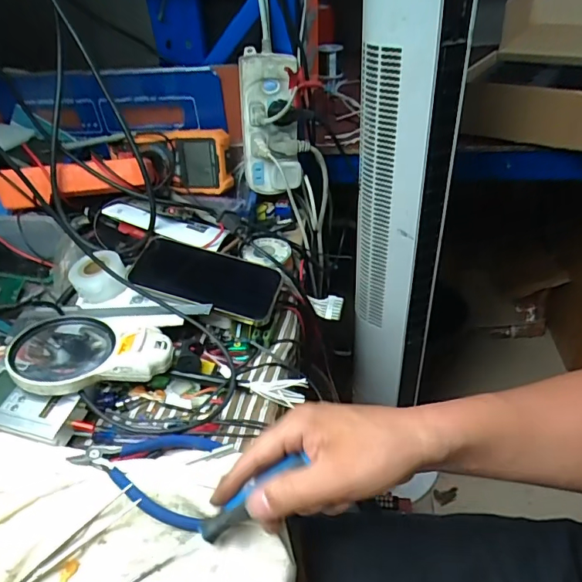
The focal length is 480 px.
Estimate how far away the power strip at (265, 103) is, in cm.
63.1
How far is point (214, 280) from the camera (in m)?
0.533
